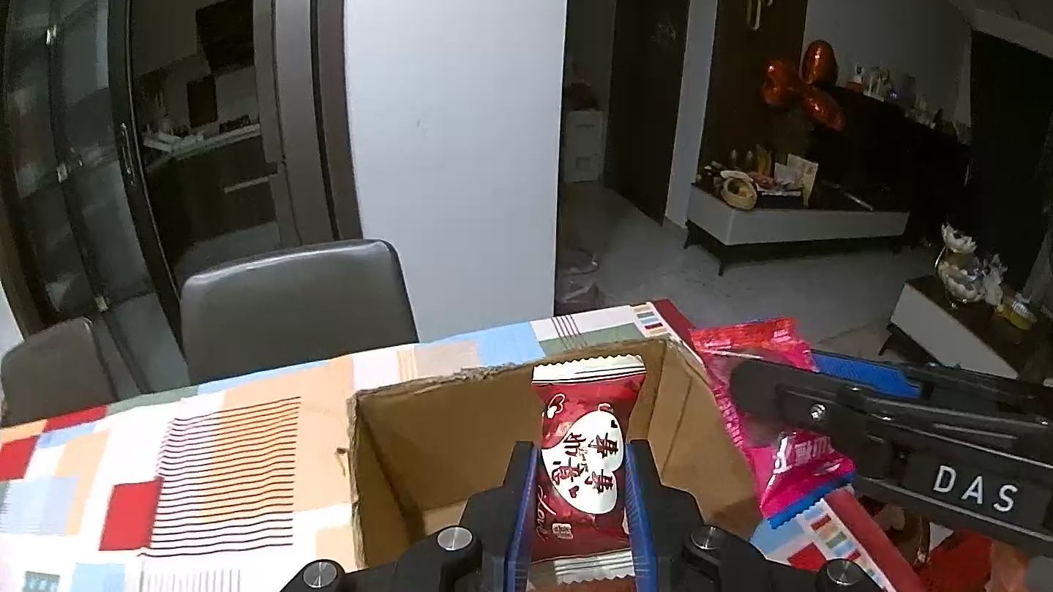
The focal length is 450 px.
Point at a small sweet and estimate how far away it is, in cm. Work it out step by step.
Position in the image: (587, 396)
Opposite edges: (589, 358), (589, 554)
Apparent span = 554 - 358 = 196 px
Real span ~ 5.6 cm
Distance from the camera = focal length * real span / apparent span = 450 * 5.6 / 196 = 12.9 cm
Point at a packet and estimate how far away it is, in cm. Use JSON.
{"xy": [798, 468], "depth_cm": 14.0}
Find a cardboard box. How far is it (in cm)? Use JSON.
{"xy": [429, 445], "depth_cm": 30.8}
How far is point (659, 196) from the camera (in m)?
2.815
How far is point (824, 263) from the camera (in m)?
2.619
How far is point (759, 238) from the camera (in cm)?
227.3
